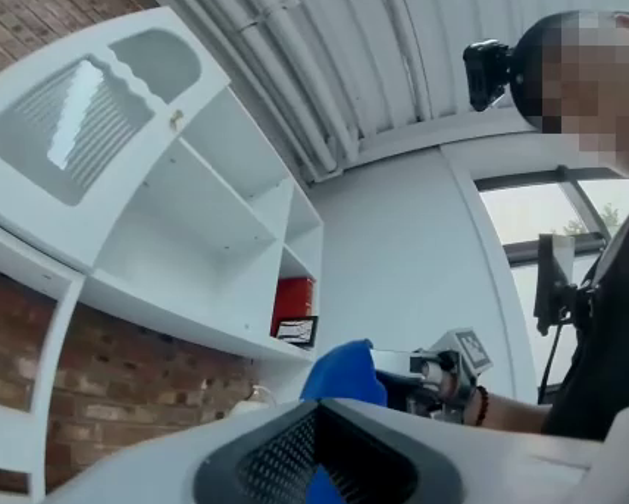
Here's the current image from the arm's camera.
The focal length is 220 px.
* **3D distance between point <329, 141> and point <130, 196> (mm):** 1612
* **3D distance between point <446, 294> and point <404, 407> (mm):** 922
* **3D distance between point <146, 357> and point <125, 407> (mm):** 146
* **farther object (point <146, 357> | point <446, 294>):** point <446, 294>
* **point <130, 196> z-depth (mm):** 282
